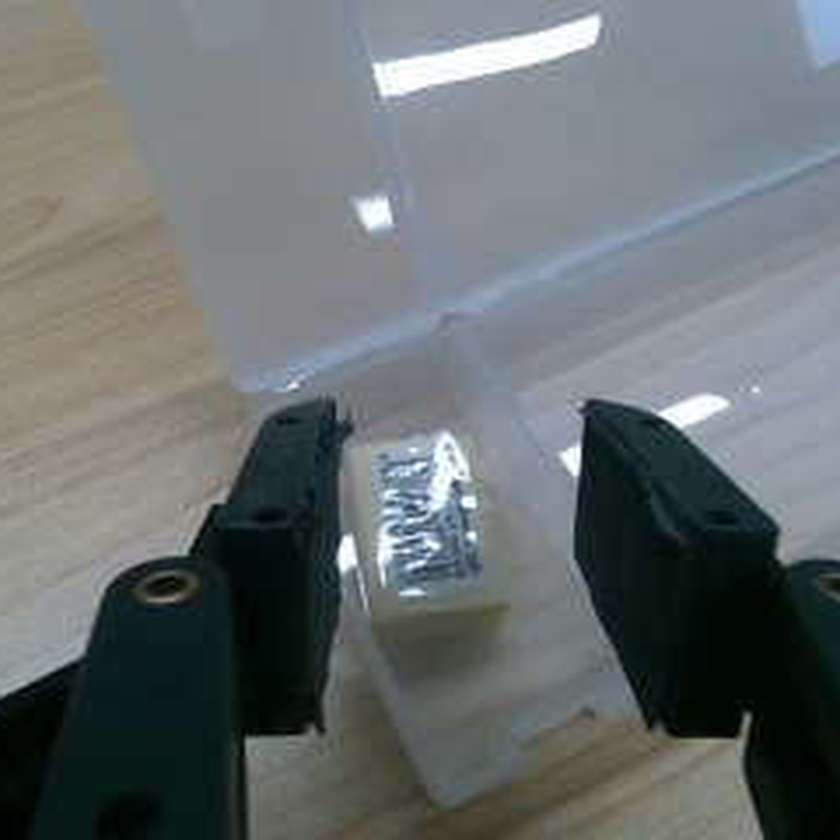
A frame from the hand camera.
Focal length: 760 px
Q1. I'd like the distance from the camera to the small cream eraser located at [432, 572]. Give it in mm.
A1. 123 mm

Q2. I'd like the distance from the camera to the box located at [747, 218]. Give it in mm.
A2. 172 mm

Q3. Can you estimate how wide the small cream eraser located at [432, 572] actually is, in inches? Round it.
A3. 1 in

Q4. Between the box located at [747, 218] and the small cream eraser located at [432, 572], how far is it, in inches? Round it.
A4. 4 in

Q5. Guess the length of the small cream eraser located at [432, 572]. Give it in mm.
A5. 33 mm

